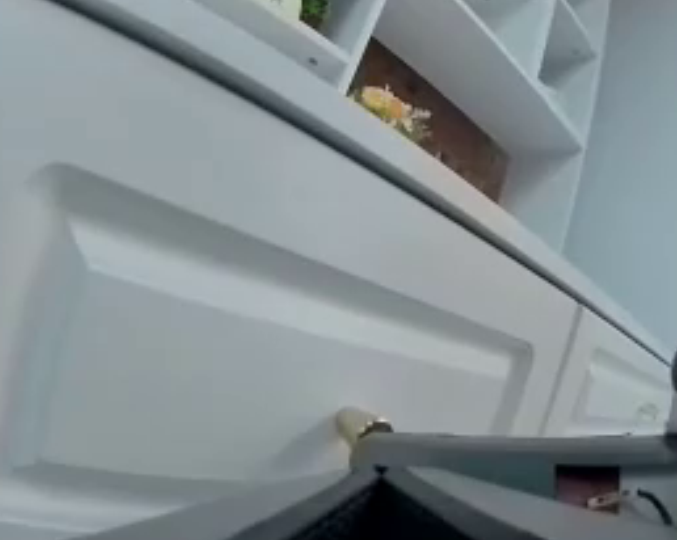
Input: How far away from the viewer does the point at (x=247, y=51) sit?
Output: That's 131 millimeters.
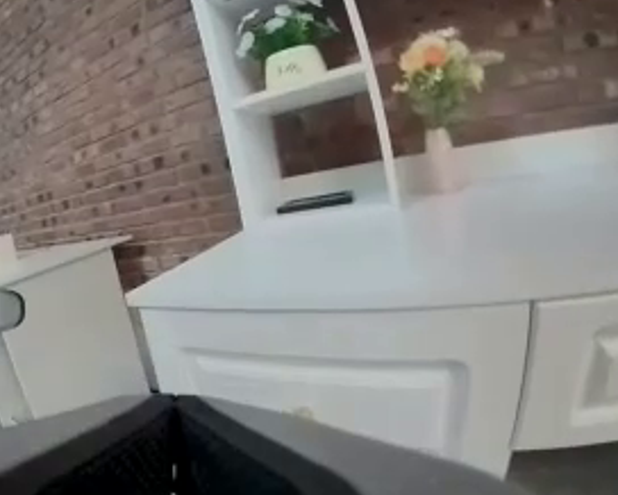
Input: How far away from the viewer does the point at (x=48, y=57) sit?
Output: That's 987 millimeters.
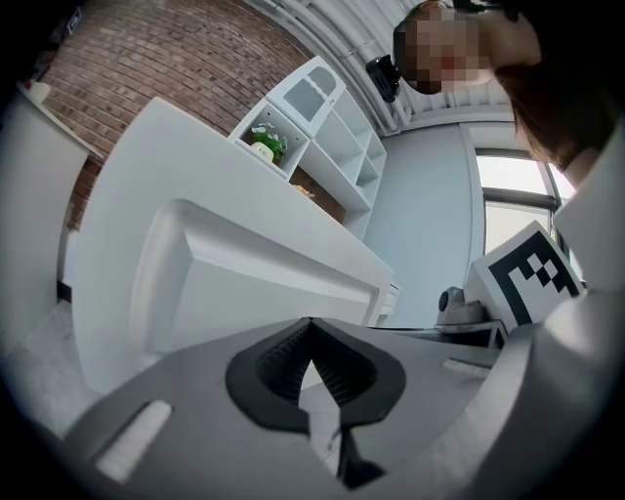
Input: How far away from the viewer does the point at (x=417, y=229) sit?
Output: That's 1085 millimeters.
